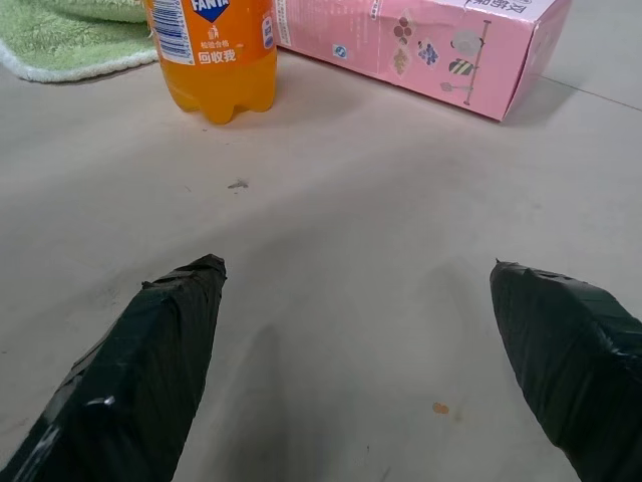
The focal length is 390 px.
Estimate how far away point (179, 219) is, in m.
0.158
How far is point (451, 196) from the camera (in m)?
0.167
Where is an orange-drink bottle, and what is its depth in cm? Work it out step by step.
Location: (215, 44)
Edges: (159, 61), (275, 61)
Span in pixels = 275 − 159 = 116 px
Actual span ≈ 5.9 cm
Depth = focal length × actual span / span in pixels = 390 × 5.9 / 116 = 19.8 cm
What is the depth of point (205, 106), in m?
0.203
